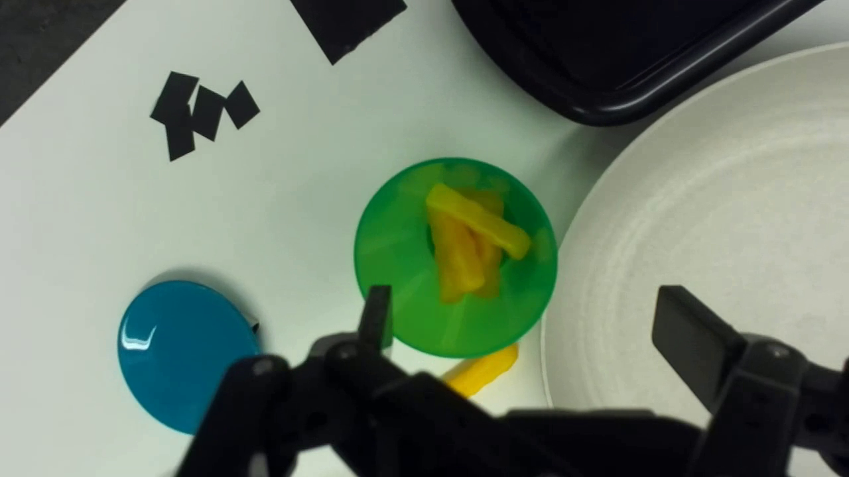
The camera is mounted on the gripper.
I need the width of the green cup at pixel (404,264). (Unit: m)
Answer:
about 0.086 m
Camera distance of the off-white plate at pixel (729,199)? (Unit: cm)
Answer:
about 22.9 cm
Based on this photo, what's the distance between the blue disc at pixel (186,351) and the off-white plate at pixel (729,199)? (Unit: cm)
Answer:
about 30.9 cm
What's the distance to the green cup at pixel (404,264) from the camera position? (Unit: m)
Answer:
about 0.224 m
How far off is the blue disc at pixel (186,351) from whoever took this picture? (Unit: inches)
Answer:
about 11.7 in
